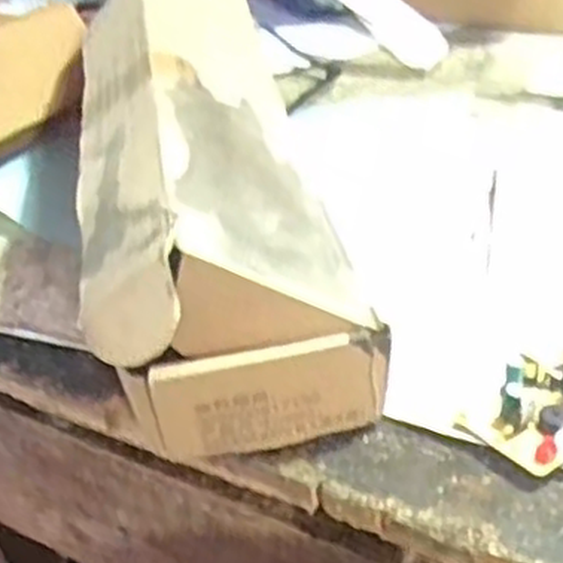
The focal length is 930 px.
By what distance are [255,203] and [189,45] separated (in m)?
0.202

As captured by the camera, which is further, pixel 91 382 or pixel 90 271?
pixel 91 382

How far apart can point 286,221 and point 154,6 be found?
241 mm

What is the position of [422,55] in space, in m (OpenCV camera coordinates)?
(0.106, -0.170, 0.710)

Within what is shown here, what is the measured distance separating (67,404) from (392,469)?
16.9cm

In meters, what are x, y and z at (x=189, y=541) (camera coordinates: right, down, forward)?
(-0.052, 0.147, 0.519)

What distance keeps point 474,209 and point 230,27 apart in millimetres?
230

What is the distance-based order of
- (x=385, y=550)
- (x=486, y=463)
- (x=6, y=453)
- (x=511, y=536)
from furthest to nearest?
(x=6, y=453), (x=385, y=550), (x=486, y=463), (x=511, y=536)

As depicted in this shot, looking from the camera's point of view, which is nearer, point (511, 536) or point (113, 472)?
point (511, 536)

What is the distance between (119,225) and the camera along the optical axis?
39.2 cm

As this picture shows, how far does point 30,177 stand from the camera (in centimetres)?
63.4

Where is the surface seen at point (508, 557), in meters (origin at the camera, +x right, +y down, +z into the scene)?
(0.085, 0.103, 0.343)

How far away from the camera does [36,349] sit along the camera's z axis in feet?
1.608

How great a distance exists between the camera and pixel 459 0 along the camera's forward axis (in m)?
0.759

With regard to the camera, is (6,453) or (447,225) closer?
(447,225)

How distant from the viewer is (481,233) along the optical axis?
20.74 inches

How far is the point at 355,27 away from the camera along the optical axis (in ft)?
2.577

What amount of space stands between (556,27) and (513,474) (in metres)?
0.455

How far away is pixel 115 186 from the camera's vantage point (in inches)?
16.59

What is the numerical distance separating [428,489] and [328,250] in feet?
0.387

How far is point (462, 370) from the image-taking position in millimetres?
401

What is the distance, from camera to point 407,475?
0.381m

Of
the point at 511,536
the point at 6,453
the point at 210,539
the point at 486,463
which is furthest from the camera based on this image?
the point at 6,453
